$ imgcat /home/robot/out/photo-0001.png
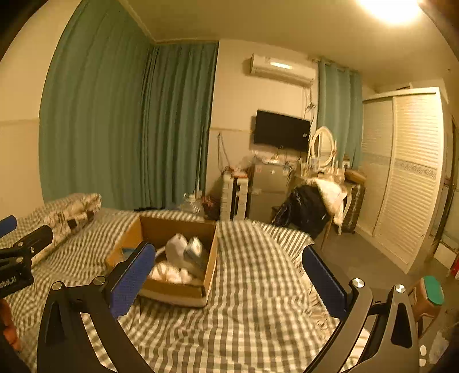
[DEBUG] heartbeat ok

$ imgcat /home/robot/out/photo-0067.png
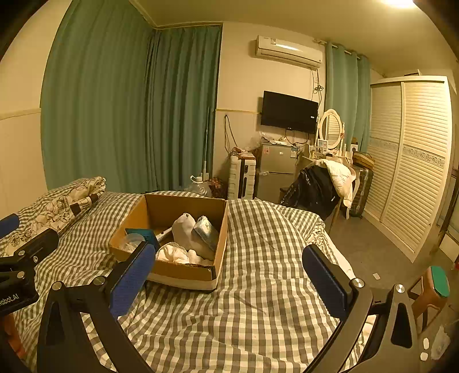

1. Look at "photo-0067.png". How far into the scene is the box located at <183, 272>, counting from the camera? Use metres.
0.27 m
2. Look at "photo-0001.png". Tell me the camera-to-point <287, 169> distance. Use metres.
1.91 m
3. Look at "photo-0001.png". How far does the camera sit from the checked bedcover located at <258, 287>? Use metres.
0.34 m
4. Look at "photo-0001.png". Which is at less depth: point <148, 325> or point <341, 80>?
Point <148, 325>
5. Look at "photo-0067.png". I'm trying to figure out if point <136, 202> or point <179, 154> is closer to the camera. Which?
Point <136, 202>
